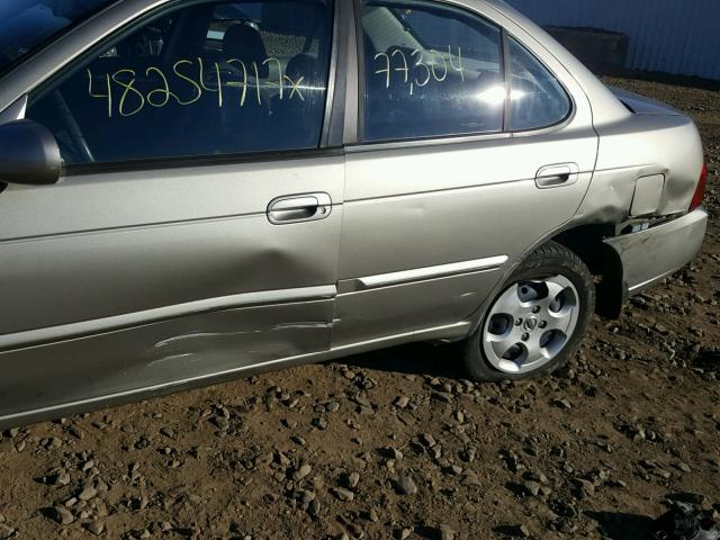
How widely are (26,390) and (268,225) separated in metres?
0.93

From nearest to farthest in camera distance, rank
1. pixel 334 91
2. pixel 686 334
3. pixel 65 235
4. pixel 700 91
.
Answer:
pixel 65 235
pixel 334 91
pixel 686 334
pixel 700 91

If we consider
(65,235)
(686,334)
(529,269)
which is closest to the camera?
(65,235)

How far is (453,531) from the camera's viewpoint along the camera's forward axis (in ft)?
9.78

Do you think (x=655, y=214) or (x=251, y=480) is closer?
(x=251, y=480)

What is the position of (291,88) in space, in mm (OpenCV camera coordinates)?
(-240, -642, 3051)

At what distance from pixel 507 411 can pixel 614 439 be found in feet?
1.50

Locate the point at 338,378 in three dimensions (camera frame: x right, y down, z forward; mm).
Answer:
(-99, 489, 3895)

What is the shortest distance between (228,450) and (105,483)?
48cm

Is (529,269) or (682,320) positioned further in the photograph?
(682,320)

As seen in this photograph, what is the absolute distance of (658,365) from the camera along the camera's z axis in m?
4.29

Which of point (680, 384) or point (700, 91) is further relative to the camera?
point (700, 91)

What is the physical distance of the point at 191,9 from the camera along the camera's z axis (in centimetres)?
294

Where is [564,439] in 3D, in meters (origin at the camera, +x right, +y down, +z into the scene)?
(0.85, 0.70, 3.59)

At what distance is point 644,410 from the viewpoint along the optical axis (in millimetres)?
3869

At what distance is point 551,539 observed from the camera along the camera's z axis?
9.78ft

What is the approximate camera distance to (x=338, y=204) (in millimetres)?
3010

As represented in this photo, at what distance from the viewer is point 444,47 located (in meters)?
3.44

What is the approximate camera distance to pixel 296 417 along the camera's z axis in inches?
140

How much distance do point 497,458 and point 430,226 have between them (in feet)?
3.18

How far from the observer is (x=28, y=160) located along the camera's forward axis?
2.39 metres

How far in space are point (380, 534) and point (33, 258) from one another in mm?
1448

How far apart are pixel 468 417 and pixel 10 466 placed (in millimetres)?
1815
